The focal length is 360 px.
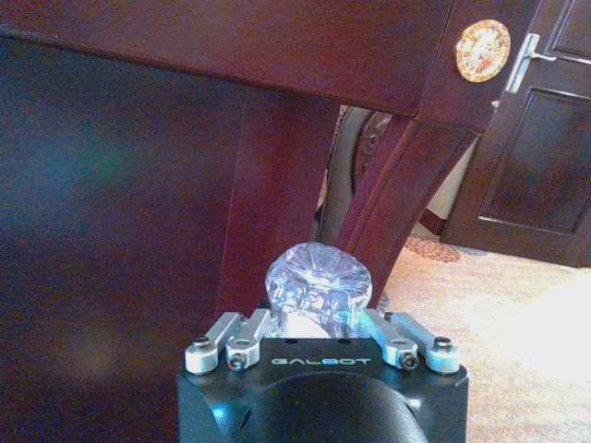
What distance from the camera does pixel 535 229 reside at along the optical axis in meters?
1.812

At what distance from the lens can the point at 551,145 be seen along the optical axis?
5.438 feet

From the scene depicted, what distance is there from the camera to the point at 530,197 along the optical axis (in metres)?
1.764

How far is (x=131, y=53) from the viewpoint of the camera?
0.255 m

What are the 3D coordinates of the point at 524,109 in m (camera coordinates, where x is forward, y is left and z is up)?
(1.592, -1.033, 0.510)

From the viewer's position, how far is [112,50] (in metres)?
0.250

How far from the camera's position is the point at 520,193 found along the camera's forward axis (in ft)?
5.764

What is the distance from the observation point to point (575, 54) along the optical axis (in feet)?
4.920

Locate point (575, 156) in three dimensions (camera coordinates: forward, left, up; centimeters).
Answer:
(166.4, -132.1, 31.4)

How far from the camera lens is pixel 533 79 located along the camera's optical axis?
1.542 meters

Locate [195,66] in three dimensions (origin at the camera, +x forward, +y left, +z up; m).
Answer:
(0.267, 0.071, 0.117)

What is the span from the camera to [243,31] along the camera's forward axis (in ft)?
0.887
